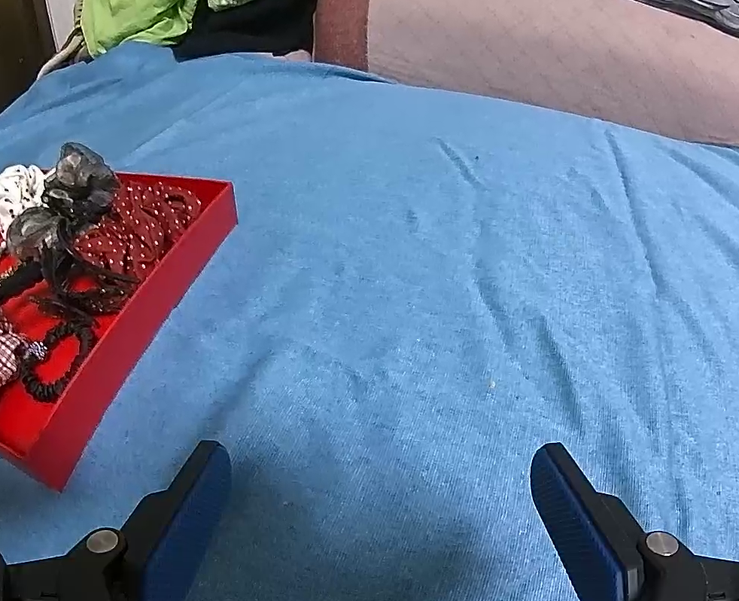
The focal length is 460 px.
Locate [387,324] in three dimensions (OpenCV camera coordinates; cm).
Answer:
(1.1, 1.4, 26.9)

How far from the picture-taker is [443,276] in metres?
0.300

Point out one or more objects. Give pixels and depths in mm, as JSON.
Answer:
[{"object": "plain sky-blue cloth", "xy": [464, 293], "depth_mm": 288}]

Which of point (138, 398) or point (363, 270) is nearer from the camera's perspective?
point (138, 398)

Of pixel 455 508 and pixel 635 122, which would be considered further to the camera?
pixel 635 122

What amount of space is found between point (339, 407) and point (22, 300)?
25.1 cm

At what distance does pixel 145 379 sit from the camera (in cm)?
23.4

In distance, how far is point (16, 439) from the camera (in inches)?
7.72

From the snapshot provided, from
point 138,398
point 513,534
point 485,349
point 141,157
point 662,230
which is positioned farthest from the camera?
point 141,157

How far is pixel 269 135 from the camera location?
44.9 centimetres

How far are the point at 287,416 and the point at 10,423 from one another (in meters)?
0.170

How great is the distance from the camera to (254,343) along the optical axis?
0.256 m

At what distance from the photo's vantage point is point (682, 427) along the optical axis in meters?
0.210

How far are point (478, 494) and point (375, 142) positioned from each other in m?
0.348

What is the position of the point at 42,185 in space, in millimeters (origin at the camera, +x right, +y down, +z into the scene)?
(-292, -106, 328)

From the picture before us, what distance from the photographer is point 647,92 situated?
509mm

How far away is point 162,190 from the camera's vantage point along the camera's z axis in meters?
0.294

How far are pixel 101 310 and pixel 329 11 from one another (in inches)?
22.35
